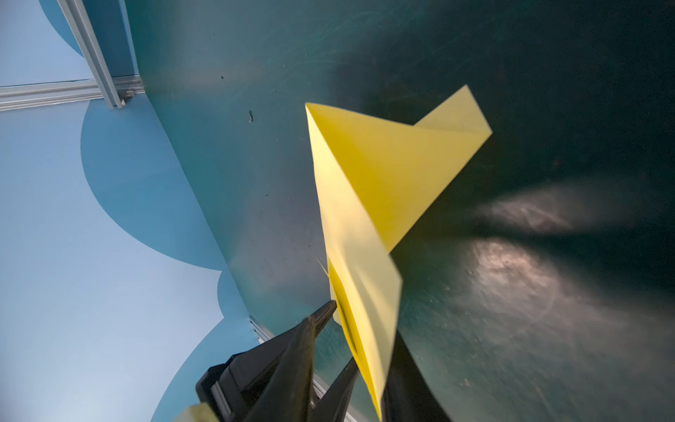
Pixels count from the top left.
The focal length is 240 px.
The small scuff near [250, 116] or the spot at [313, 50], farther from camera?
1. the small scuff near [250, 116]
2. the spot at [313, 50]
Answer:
1.
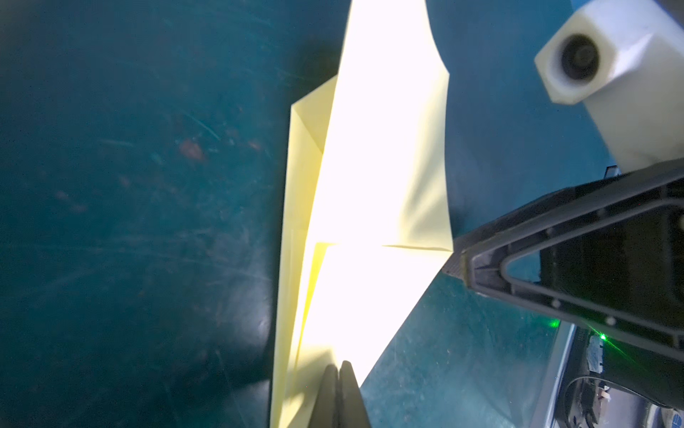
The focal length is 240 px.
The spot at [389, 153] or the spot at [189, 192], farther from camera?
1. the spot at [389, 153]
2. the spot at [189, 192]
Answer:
1.
